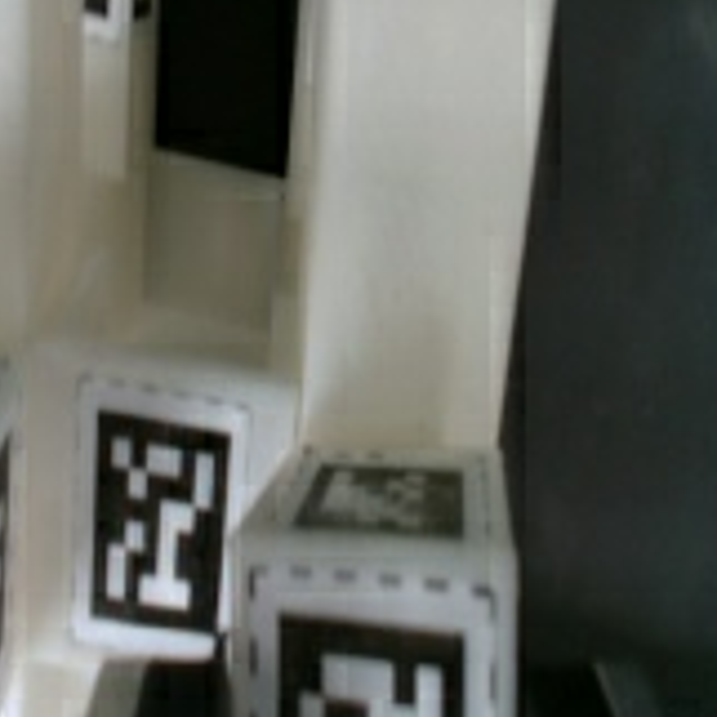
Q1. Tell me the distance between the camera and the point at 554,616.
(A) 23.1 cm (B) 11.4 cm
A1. A

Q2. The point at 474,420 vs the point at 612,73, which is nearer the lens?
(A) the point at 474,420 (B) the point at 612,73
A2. A

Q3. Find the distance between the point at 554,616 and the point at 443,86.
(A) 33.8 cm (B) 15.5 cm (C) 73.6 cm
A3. B

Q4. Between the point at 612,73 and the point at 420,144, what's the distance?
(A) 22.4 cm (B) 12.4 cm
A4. B

